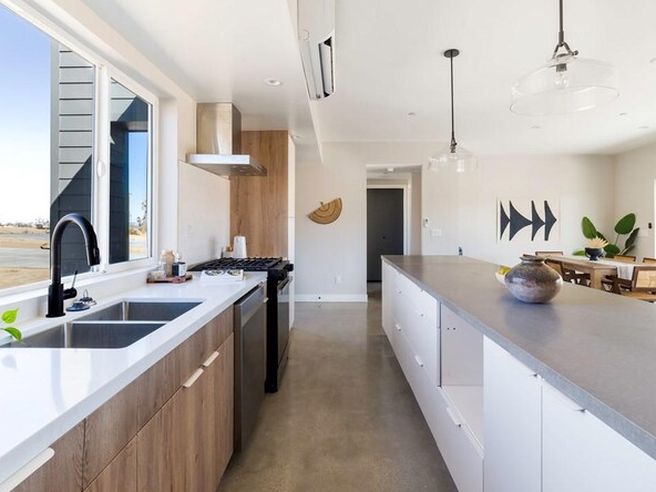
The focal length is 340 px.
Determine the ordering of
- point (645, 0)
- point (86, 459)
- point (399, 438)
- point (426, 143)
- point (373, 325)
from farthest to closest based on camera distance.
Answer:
point (426, 143)
point (373, 325)
point (645, 0)
point (399, 438)
point (86, 459)

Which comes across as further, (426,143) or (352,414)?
(426,143)

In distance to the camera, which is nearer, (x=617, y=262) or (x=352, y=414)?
(x=352, y=414)

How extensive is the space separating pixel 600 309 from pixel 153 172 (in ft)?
8.84

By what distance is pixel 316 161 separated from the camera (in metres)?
5.85

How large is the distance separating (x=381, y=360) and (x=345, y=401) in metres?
0.84

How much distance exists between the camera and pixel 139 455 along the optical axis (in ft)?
2.83

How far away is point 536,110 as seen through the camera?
7.29 ft

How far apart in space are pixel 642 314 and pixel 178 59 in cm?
277

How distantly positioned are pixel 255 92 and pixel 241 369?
2.17 metres

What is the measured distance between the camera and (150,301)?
5.34 ft

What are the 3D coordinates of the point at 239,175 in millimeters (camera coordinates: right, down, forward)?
(-867, -690, 3417)

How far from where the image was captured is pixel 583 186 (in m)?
6.52

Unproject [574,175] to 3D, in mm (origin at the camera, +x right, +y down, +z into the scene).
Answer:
(4673, -1328, 6512)

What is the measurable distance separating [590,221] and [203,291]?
7.30 m

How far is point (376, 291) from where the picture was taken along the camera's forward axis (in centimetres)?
696

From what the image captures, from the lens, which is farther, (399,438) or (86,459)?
(399,438)

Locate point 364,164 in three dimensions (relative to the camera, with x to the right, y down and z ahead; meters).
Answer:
(0.62, -1.39, 5.92)

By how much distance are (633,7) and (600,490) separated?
122 inches

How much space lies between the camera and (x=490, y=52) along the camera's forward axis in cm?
291

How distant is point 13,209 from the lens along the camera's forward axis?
4.73ft

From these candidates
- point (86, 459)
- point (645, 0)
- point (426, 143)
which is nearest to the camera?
point (86, 459)

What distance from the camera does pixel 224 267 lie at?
2.65 meters
